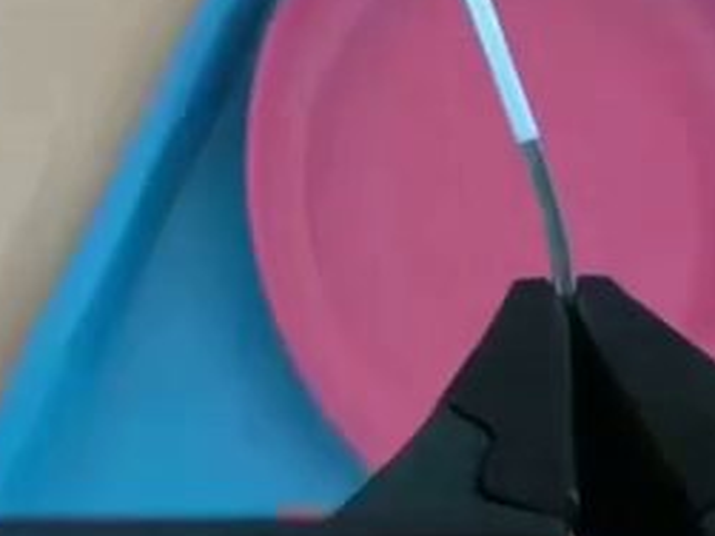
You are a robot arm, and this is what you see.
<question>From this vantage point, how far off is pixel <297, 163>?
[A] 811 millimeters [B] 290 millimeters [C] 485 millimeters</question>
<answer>[B] 290 millimeters</answer>
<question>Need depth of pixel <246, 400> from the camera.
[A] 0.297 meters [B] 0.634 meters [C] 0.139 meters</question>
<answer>[A] 0.297 meters</answer>
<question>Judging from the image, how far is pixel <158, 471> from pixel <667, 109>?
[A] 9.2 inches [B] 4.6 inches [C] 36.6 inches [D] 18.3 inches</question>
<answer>[A] 9.2 inches</answer>
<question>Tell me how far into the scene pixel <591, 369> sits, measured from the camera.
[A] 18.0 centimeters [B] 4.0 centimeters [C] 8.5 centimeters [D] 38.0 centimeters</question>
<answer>[C] 8.5 centimeters</answer>
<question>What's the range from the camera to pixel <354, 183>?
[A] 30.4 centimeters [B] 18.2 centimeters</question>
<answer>[A] 30.4 centimeters</answer>
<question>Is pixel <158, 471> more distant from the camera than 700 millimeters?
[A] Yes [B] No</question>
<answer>[B] No</answer>
